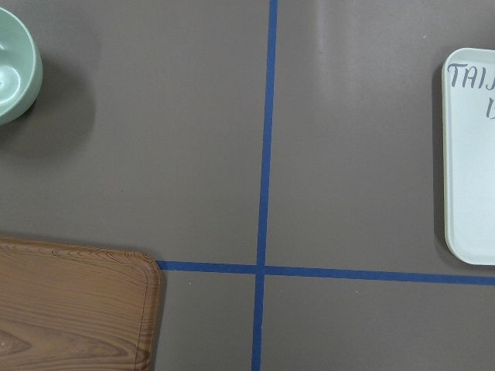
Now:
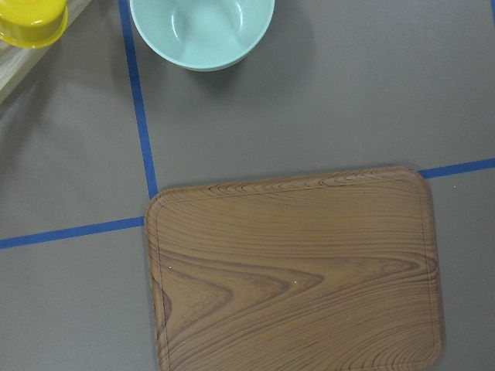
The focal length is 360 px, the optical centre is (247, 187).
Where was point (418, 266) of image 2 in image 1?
[126, 354]
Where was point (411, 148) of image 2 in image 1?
[158, 237]
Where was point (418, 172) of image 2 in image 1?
[155, 262]
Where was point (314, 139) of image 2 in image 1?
[68, 210]
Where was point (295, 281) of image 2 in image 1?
[3, 343]
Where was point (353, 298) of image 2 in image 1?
out of view
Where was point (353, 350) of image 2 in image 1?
out of view
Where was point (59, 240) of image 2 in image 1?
out of view
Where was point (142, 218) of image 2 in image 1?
out of view
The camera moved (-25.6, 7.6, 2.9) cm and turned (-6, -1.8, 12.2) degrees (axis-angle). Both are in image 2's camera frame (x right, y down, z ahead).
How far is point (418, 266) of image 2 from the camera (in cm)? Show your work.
Same point in image 1: (126, 354)
Lens distortion: small
Without the rotation = (126, 354) rotated by (6, 1.8, -12.2) degrees = (175, 328)
Shift in x = 175 - 418 = -243 px
Pixels from centre = 175 - 247 = -72 px
Depth = (focal length × move right - pixels from centre × move ahead) / shift = (360 × (-25.6) - (-72) × 2.9) / (-243) = (-9216 - (-208.8)) / (-243) = -9007.2 / (-243) = 37.1 cm
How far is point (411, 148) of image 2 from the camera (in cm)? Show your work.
Same point in image 1: (158, 237)
Lens distortion: small
Without the rotation = (158, 237) rotated by (6, 1.8, -12.2) degrees = (179, 215)
Shift in x = 179 - 411 = -232 px
Pixels from centre = 179 - 247 = -68 px
Depth = (focal length × move right - pixels from centre × move ahead) / shift = (360 × (-25.6) - (-68) × 2.9) / (-232) = (-9216 - (-197.2)) / (-232) = -9018.8 / (-232) = 38.9 cm
